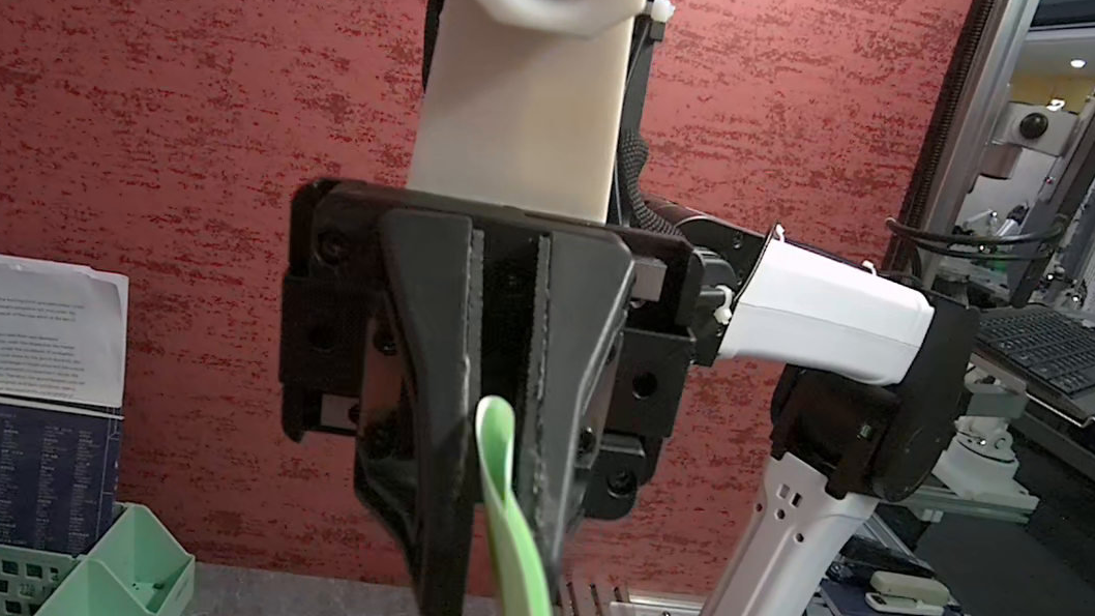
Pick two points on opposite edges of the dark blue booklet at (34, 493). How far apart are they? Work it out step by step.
Physical size: about 12.9 cm
Opposite edges: (28, 547), (46, 400)
Apparent size = sqrt((46 - 28)^2 + (547 - 400)^2) = 148 px
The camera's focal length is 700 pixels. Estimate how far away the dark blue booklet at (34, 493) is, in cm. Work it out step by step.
Depth = focal length * physical size / apparent size = 700 * 12.9 / 148 = 61.0 cm
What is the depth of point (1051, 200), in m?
0.61
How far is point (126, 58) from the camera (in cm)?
61.9
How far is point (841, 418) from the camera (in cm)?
44.0
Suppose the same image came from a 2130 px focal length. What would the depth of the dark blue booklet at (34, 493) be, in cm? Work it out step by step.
Depth = focal length * physical size / apparent size = 2130 * 12.9 / 148 = 185.7 cm
